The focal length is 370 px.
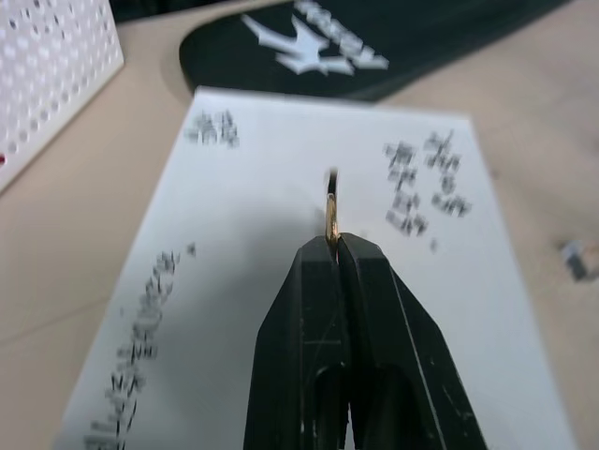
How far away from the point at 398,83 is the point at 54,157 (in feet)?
1.125

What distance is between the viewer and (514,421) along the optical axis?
0.090 meters

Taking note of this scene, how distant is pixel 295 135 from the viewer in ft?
0.473

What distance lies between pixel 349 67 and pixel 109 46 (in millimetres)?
241

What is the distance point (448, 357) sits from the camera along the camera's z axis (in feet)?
0.197

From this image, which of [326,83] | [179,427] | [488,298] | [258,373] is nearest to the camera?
[258,373]

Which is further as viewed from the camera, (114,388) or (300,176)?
(300,176)

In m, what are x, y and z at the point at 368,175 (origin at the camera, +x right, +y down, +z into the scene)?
(0.024, -0.018, 0.134)

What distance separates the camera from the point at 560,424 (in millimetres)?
90

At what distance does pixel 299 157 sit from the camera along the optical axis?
0.452 ft

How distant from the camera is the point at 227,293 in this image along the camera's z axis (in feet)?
0.337

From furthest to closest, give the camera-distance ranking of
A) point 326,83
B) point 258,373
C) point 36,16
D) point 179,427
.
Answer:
point 326,83
point 36,16
point 179,427
point 258,373

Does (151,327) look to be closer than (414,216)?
Yes

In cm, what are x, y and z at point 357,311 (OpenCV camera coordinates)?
(1.0, 1.5, 6.7)

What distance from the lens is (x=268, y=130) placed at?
0.146 meters

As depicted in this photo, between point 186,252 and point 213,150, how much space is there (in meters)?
0.045

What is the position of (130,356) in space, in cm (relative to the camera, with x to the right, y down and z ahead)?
(-4.4, 3.4, 9.5)

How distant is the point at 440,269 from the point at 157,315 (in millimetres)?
83

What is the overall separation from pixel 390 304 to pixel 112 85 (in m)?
0.418

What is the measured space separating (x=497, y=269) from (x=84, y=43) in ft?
1.204

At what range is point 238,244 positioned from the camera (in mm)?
115

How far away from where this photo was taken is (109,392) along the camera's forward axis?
91 millimetres

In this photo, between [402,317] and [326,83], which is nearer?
[402,317]
